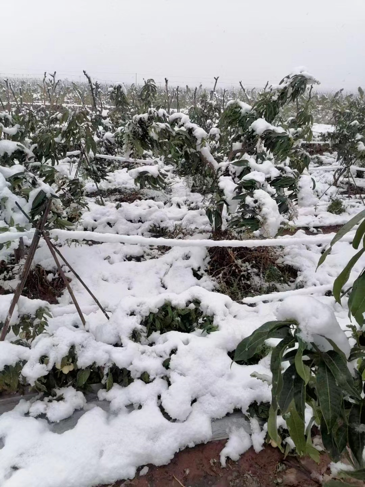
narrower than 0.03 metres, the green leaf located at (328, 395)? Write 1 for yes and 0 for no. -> 0
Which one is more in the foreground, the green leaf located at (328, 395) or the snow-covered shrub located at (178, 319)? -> The green leaf.
